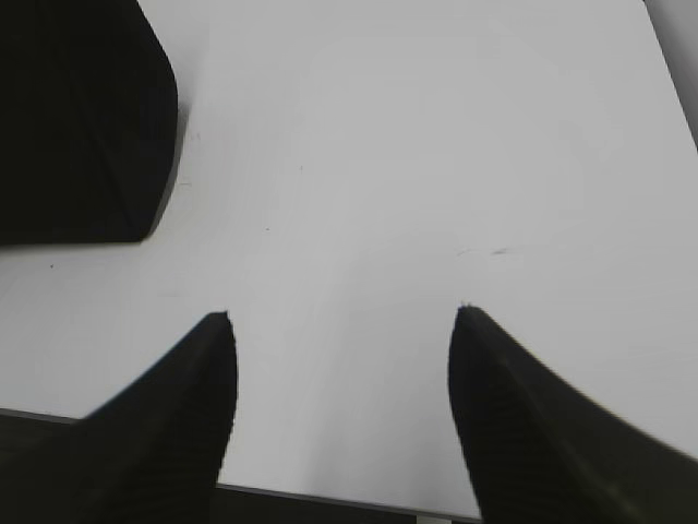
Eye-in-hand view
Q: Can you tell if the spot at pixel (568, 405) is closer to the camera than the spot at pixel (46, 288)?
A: Yes
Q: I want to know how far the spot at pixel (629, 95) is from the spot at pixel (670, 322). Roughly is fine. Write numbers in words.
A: Twenty-three centimetres
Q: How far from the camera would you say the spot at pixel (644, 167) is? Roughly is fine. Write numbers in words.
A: Forty-four centimetres
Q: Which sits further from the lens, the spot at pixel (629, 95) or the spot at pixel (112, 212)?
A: The spot at pixel (629, 95)
